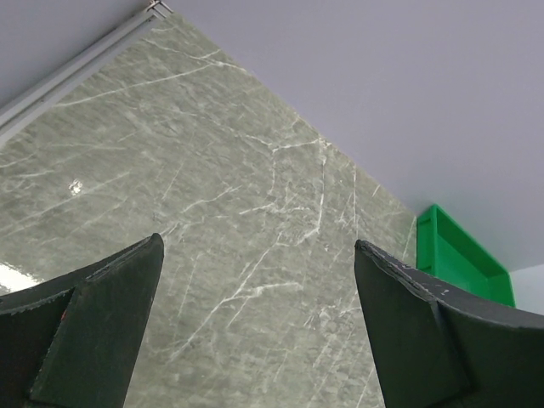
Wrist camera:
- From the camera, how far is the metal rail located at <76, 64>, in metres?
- Its depth is about 0.506m.
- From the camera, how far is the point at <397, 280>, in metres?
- Its depth is about 0.099m.
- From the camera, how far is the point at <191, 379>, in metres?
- Its depth is about 0.414m.
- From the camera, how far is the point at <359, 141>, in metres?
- Its depth is about 0.799m.
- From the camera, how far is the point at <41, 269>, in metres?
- Its depth is about 0.370m.
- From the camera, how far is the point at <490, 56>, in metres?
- Its depth is about 0.588m.
